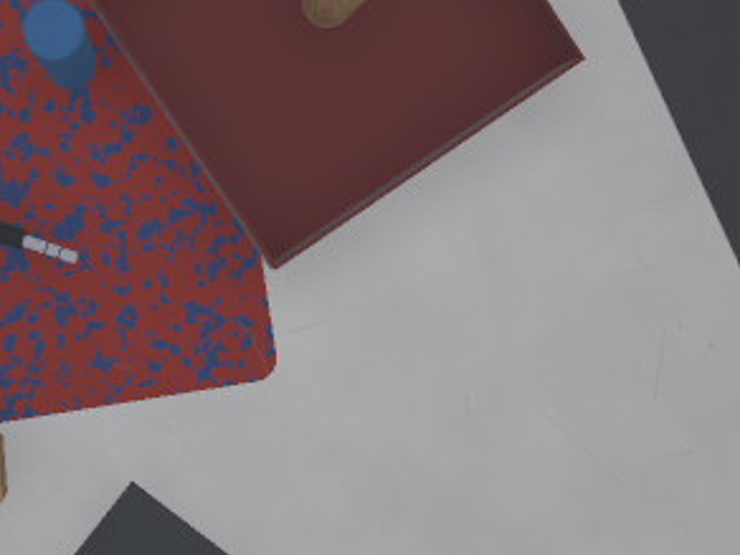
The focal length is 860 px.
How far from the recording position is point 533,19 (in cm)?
48.3

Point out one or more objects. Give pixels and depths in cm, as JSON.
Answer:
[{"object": "plug", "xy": [16, 236], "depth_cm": 41.4}, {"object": "tray", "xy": [361, 79], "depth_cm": 46.3}, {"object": "cylinder", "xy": [59, 41], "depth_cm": 34.1}]

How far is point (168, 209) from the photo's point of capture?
0.444 metres

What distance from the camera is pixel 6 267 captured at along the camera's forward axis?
0.424m

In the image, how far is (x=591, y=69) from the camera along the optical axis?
49.8 centimetres

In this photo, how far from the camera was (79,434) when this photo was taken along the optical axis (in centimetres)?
44.1
